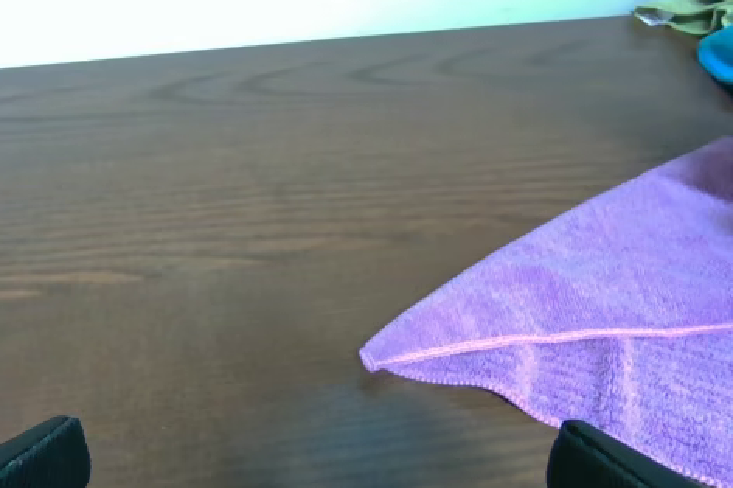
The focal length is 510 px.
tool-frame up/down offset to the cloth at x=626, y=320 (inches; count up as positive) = -3.1
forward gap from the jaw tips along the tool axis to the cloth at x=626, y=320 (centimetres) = 16.8
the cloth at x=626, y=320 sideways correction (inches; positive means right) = +6.9
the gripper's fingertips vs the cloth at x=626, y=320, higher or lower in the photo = lower
